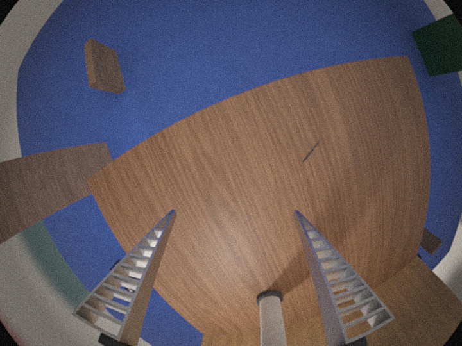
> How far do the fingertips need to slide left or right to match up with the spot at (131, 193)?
left by 280 mm
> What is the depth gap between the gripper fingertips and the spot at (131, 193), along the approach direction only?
236 mm
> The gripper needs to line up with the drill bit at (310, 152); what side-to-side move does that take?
right by 165 mm
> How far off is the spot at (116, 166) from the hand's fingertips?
419 mm
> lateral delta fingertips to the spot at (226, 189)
left by 18 mm
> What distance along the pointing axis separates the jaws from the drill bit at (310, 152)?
236 mm
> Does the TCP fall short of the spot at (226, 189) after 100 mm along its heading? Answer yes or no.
yes
